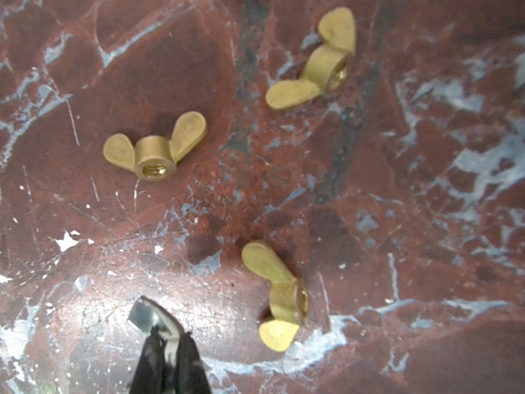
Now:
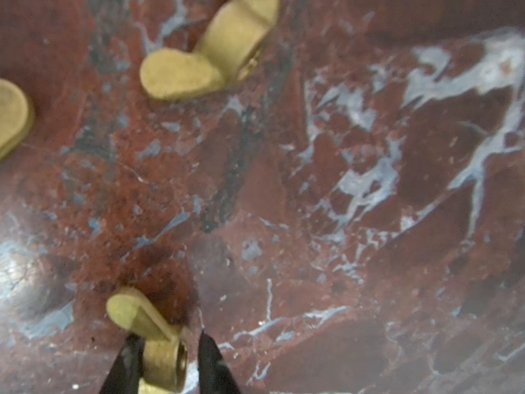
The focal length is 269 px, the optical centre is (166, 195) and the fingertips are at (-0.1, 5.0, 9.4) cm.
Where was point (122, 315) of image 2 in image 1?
[253, 260]
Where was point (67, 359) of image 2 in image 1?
[213, 297]
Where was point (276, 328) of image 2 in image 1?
[408, 310]
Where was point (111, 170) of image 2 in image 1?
[248, 158]
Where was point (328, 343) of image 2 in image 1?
[489, 348]
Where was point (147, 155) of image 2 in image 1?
[271, 147]
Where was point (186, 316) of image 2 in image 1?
[307, 277]
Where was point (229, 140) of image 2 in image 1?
[333, 132]
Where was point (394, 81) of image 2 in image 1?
[498, 67]
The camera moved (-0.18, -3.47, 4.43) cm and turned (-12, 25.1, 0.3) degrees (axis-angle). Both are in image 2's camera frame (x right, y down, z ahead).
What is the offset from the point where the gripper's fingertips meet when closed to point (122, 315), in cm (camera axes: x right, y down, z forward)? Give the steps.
Same point in image 1: (253, 260)
Lens distortion: small
Corrected for the turn = (253, 260) rotated by (12, -25.1, -0.3) degrees = (131, 200)
Shift in y = 200 - 315 = -115 px
Pixels from centre = 200 - 195 = 5 px
Depth = (focal length × move down - pixels from centre × move ahead) / shift = (269 × (-3.47) - 5 × 4.43) / (-115) = (-933.43 - 22.15) / (-115) = -955.58 / (-115) = 8.3 cm
Right of the camera ≈ -1.3 cm
Down from the camera ≈ 3.5 cm
Offset = (right, down, depth) - fingertips = (-1.3, 3.5, 8.3) - (-0.1, 5.0, 9.4) = (-1.2, -1.5, -1.1) cm
Would the fingertips close on that exact spot? no
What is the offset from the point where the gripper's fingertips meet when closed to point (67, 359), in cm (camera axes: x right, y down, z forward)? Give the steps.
Same point in image 1: (213, 297)
Lens distortion: small
Corrected for the turn = (213, 297) rotated by (12, -25.1, -0.3) degrees = (94, 237)
Shift in y = 237 - 359 = -122 px
Pixels from centre = 237 - 195 = 42 px
Depth = (focal length × move down - pixels from centre × move ahead) / shift = (269 × (-3.47) - 42 × 4.43) / (-122) = (-933.43 - 186.06) / (-122) = -1119.49 / (-122) = 9.2 cm
Right of the camera ≈ -3.4 cm
Down from the camera ≈ 5.2 cm
Offset = (right, down, depth) - fingertips = (-3.4, 5.2, 9.2) - (-0.1, 5.0, 9.4) = (-3.3, 0.2, -0.2) cm
Would the fingertips close on that exact spot? maybe
